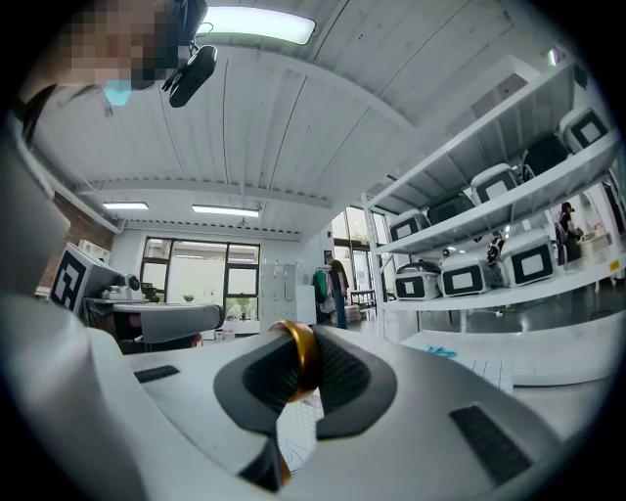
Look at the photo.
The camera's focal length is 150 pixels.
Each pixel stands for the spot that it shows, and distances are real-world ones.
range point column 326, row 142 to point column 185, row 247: 4.14m
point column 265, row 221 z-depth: 3.46m
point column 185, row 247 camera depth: 3.24m
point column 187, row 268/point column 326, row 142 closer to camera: point column 326, row 142
